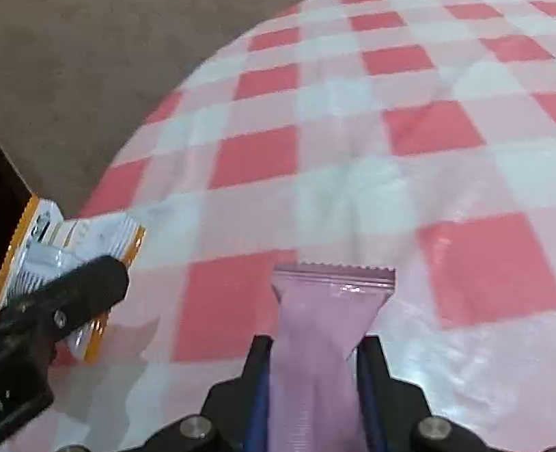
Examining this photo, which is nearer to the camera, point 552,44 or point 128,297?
point 128,297

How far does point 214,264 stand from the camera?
20.0 centimetres

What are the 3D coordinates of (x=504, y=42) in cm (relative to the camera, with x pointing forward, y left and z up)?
(30.8, -19.5, 16.6)

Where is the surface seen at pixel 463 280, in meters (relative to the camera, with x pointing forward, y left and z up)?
(0.152, -0.072, -0.021)

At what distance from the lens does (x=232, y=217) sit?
22.2cm

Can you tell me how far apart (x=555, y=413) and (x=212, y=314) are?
0.14m

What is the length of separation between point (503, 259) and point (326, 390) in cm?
10.1

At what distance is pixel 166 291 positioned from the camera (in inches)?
7.72

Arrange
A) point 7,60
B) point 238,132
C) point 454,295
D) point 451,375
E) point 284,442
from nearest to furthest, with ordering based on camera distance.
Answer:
point 284,442 < point 451,375 < point 454,295 < point 238,132 < point 7,60

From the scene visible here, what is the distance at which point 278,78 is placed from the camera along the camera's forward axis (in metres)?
0.34

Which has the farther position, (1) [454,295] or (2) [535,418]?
(1) [454,295]

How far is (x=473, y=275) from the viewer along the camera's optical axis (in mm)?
152

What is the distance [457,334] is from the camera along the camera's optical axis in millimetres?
137

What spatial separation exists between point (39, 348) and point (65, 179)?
1113 mm

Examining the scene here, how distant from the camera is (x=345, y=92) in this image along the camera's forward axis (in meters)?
0.29

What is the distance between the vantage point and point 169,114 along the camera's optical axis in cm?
34.4

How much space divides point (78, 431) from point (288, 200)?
15.3cm
